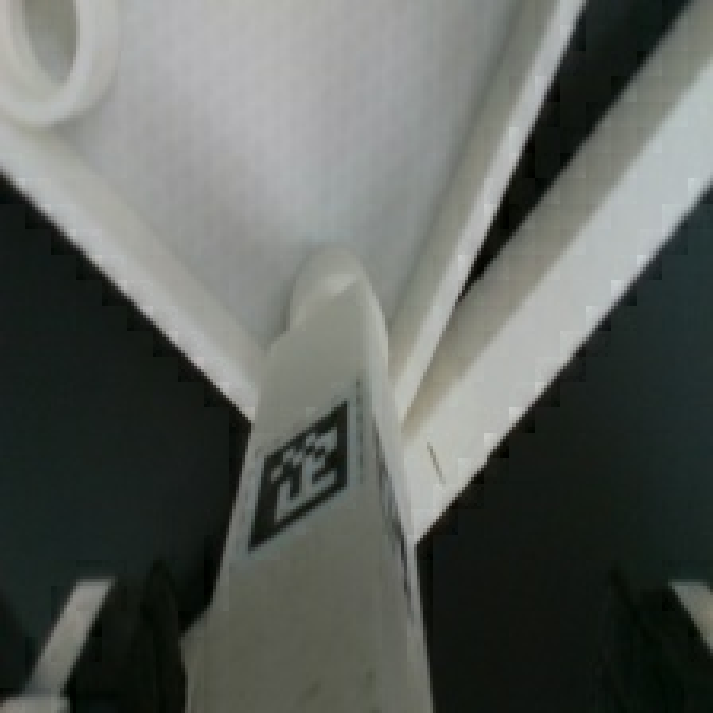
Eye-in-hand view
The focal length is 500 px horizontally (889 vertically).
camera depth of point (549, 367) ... 17 centimetres
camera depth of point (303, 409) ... 12 centimetres
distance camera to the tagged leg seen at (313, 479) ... 10 centimetres
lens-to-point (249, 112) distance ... 17 centimetres
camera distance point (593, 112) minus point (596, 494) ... -3 centimetres
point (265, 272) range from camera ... 18 centimetres
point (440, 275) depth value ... 17 centimetres
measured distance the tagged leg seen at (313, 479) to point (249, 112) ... 10 centimetres
